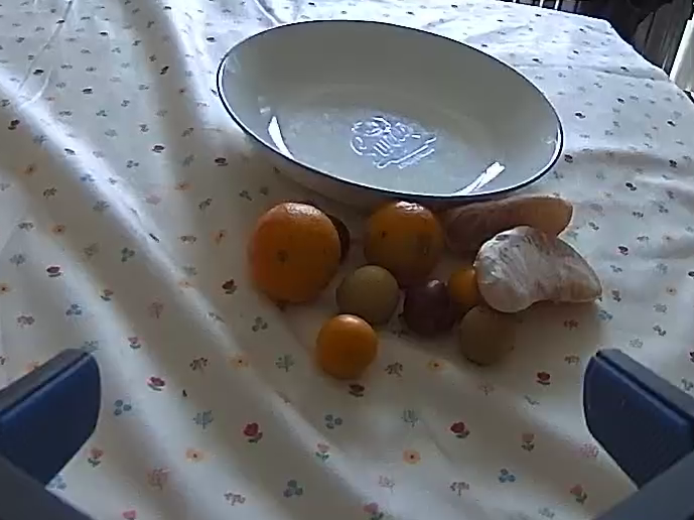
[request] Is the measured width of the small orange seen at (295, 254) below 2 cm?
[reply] nope
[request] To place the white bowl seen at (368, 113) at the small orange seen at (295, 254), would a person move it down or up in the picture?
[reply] down
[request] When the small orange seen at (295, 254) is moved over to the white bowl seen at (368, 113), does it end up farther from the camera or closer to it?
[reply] farther
